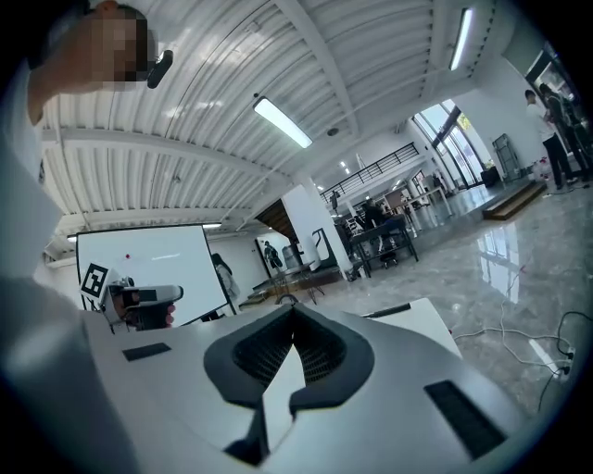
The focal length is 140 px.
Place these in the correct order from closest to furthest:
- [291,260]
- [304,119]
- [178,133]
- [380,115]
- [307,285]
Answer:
[178,133]
[304,119]
[380,115]
[307,285]
[291,260]

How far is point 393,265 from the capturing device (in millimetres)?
2499

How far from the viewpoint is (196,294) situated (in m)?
1.100

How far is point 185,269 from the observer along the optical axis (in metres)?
1.110

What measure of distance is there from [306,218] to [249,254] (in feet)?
8.813

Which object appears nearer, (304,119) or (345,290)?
(304,119)

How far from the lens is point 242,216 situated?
4.403 metres

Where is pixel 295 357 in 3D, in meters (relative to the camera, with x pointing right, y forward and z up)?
(0.014, 0.611, -0.674)

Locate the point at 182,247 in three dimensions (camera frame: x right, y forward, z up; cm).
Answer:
(-107.9, 116.1, -14.1)

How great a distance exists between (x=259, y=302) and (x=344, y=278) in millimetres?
2716

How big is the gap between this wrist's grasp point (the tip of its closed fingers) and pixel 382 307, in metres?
1.996

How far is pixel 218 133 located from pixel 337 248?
3.178m

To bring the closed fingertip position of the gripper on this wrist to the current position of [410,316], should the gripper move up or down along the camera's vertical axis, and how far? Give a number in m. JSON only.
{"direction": "down", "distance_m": 0.361}

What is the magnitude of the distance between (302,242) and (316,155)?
2.293 meters

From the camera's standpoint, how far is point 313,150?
2.932m

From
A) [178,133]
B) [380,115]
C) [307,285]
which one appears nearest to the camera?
[178,133]

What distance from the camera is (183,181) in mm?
2115

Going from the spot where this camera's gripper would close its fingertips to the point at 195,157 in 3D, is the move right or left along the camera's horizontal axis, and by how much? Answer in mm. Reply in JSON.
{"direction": "left", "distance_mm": 1366}

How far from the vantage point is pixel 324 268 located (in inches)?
148.64

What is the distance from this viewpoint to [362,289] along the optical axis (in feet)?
7.367

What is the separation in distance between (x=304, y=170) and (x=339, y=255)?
2.289 meters

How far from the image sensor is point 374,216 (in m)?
3.198

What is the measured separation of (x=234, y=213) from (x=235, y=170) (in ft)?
5.815

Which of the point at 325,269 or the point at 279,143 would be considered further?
the point at 325,269

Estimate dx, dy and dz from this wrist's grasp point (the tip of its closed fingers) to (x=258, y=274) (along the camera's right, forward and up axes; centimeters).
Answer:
(-134.1, 516.4, -155.8)

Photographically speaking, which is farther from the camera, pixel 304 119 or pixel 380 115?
pixel 380 115

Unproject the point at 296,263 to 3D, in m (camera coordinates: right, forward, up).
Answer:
(0.125, 5.110, -1.115)
